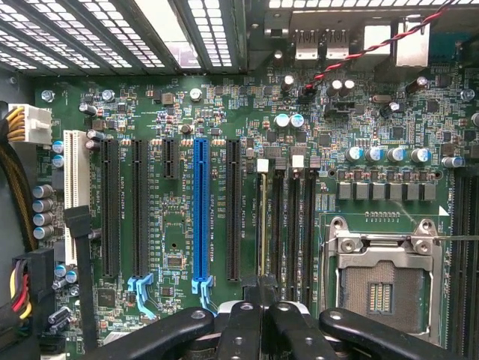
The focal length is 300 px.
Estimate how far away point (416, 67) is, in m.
0.159
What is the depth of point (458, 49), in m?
0.180
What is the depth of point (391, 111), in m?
0.176
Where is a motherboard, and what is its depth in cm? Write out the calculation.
Location: (217, 181)
Edges: (52, 216), (453, 202)
Size in the image = √((453 − 52)² + (216 − 202)²) = 401 px
Physical size ≈ 26.6 cm
Distance from the camera = focal length × physical size / size in the image = 300 × 26.6 / 401 = 19.9 cm
